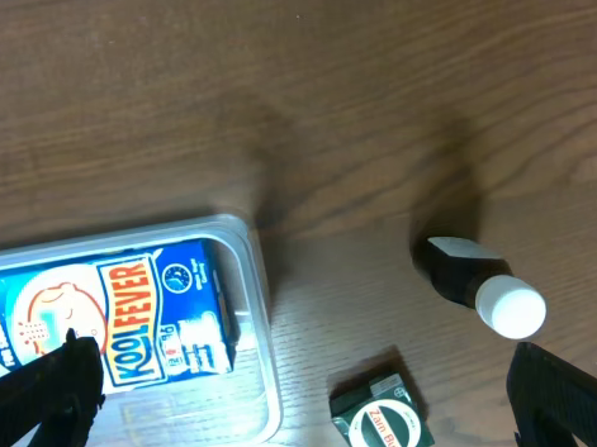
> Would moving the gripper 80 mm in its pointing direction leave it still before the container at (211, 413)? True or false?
True
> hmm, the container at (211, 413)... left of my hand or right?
left
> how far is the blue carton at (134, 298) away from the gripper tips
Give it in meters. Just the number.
0.228
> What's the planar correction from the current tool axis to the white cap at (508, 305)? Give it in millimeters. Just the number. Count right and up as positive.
+104, -55
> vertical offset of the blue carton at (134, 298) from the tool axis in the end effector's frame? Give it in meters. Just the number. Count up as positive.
-0.097
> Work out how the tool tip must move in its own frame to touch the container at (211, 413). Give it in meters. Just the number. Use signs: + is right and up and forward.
-0.079, -0.216, +0.173
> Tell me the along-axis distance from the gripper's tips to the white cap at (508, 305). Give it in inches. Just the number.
4.0
